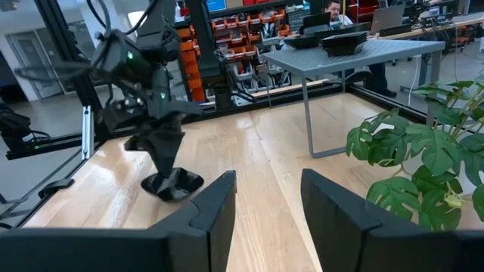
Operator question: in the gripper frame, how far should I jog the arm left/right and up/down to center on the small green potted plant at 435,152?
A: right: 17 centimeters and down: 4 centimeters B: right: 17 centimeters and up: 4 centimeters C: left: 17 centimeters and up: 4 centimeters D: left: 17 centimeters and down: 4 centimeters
A
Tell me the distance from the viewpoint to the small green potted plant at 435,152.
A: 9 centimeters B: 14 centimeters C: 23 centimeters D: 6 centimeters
C
